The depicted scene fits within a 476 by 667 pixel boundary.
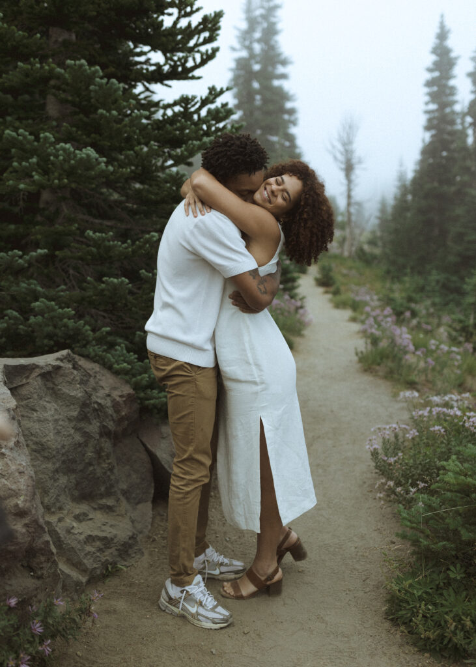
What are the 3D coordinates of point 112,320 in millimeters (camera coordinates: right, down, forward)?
(-897, -95, 3752)

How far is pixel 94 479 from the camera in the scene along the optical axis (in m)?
3.08

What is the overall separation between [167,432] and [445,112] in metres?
32.0

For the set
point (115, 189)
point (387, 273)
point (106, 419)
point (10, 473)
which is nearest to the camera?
point (10, 473)

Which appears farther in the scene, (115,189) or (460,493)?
(115,189)

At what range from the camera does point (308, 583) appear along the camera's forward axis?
301 centimetres

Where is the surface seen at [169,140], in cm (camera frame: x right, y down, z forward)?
(-49, -139, 379)

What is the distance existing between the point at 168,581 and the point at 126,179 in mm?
2657

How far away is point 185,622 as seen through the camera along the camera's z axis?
261 cm

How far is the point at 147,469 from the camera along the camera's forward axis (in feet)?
11.7

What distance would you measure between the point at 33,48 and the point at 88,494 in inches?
113

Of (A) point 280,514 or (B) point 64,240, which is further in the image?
(B) point 64,240

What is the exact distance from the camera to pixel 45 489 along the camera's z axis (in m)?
2.72

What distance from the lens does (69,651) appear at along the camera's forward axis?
237cm

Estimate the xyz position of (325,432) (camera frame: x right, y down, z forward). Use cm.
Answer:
(88, 100, 532)

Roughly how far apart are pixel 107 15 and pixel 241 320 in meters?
2.60

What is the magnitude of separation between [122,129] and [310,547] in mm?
2984

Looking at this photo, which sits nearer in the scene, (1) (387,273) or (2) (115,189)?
(2) (115,189)

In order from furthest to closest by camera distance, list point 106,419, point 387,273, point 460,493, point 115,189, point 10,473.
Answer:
1. point 387,273
2. point 115,189
3. point 106,419
4. point 460,493
5. point 10,473

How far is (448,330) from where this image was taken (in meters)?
9.60

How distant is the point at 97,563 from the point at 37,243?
219 cm

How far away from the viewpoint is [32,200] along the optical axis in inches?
151

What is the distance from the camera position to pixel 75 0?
3.38 m
